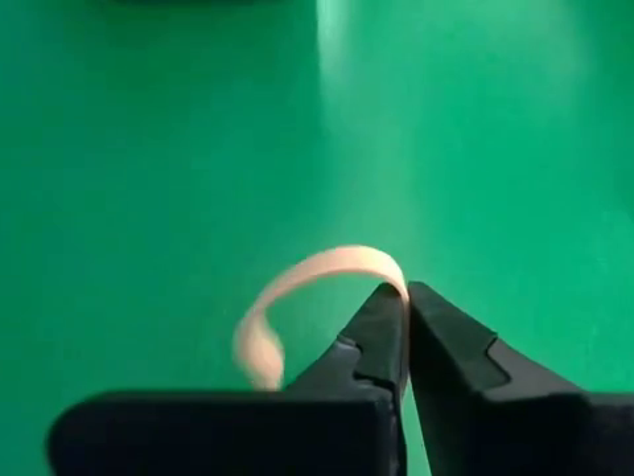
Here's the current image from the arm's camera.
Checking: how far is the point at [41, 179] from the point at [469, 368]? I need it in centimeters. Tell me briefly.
About 23.1 centimeters.
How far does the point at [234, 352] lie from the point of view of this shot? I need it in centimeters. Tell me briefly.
19.6 centimeters or so.
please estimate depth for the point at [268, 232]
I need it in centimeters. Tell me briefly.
That's 22.0 centimeters.
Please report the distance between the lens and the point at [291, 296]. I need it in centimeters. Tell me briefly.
20.7 centimeters.
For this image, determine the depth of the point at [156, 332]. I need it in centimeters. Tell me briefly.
Maybe 19.8 centimeters.
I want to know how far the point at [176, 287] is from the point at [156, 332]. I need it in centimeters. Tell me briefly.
About 2.2 centimeters apart.
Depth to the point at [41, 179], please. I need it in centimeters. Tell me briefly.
Somewhere near 22.4 centimeters.
